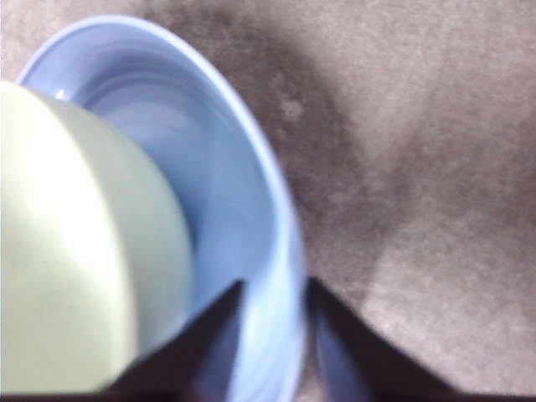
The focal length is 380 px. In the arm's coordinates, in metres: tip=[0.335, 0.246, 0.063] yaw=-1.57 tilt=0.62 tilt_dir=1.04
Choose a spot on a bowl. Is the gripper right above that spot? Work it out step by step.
Bowl: pixel (66, 252)
Going straight down, the gripper lands at: (315, 271)
Gap right in the image ≈ -0.114 m
Gap up in the image ≈ -0.001 m
Image right, in the arm's axes = (cos(yaw), sin(yaw)) = (cos(-1.57), sin(-1.57)) = (0.001, -1.000)
Image up, in the arm's axes = (-sin(yaw), cos(yaw)) = (1.000, 0.001)
Move = gap right · image right + gap up · image up = -0.114 · (0.001, -1.000) + (-0.001) · (1.000, 0.001) = (-0.001, 0.114) m
Target = tip + move = (0.335, 0.246) + (-0.001, 0.114) = (0.334, 0.360) m
Length of the move = √((-0.001)² + 0.114²) = 0.114 m
Lined up (within 0.02 m)? 0.114 ≥ 0.02, so no
